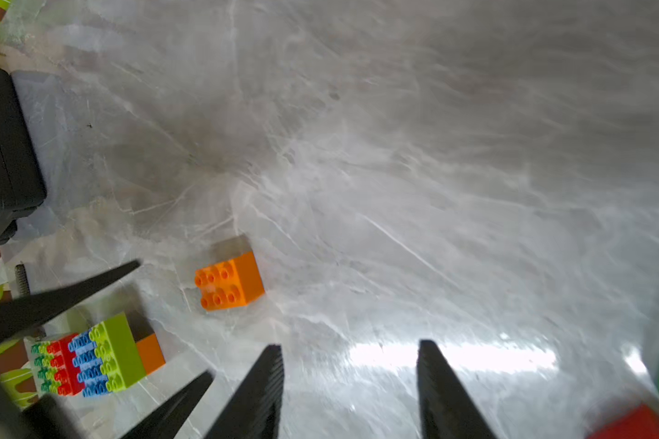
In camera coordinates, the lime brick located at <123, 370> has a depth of 29.4cm.
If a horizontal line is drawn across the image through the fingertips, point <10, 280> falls above it.
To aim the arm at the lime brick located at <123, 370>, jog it 20.8cm to the left and 18.9cm down.
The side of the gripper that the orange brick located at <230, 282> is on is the left.
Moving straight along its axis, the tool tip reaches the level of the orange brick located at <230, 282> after 10.9cm.
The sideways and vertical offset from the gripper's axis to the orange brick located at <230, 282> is 8.1cm to the left and 7.1cm down.
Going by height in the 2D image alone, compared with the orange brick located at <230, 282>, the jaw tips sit lower.
